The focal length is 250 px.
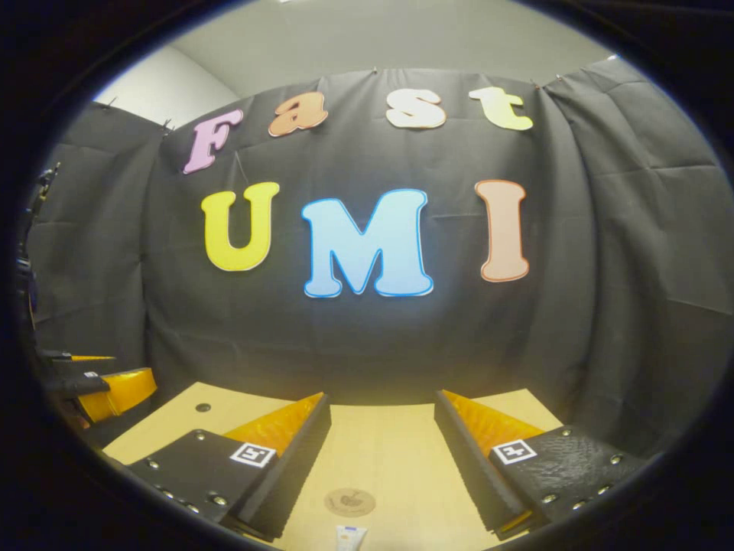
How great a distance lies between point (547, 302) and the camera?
60.5cm

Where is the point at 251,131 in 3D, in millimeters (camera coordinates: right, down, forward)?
(-467, -646, 735)

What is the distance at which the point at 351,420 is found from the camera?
55.2 cm

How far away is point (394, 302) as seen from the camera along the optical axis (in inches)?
26.35

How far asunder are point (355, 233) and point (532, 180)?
61.1 cm

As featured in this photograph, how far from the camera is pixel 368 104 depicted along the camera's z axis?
67.1 centimetres

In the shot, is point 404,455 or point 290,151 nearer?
point 404,455

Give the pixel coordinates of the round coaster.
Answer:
(349,502)

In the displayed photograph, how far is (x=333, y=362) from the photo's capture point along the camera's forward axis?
0.698 meters

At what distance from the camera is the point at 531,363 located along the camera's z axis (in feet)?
2.023

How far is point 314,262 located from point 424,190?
39.5cm

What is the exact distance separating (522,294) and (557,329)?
0.672 ft

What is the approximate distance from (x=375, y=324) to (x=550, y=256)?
59.2 centimetres

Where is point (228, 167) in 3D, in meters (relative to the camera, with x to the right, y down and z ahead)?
(-0.528, -0.463, 0.737)

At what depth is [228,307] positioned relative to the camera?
0.734 m

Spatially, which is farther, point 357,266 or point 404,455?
point 357,266

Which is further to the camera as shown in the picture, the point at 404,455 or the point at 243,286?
the point at 243,286

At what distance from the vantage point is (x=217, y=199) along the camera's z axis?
73.7cm
